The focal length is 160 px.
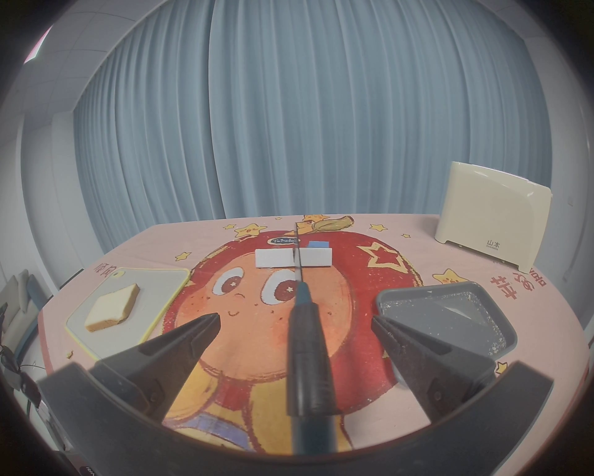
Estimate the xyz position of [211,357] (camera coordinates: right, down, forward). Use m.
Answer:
(-0.080, 0.113, 0.118)

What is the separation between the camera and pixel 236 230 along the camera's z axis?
397 millimetres

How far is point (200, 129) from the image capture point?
77.7cm

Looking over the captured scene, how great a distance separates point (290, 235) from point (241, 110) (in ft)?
2.83

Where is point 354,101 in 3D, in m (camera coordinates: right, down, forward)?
(0.297, -0.699, 0.643)

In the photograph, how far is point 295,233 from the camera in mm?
353

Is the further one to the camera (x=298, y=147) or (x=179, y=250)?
(x=298, y=147)

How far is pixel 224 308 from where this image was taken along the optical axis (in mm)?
175

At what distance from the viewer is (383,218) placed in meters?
0.40

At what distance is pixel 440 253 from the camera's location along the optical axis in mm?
228

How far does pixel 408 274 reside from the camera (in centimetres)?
19.8

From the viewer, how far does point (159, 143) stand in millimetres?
883

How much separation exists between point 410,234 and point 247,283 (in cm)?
33.4

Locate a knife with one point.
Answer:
[305, 359]

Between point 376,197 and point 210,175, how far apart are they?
1.03 metres

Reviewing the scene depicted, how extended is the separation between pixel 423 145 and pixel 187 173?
1.48 m

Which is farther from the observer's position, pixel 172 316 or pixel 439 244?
pixel 439 244
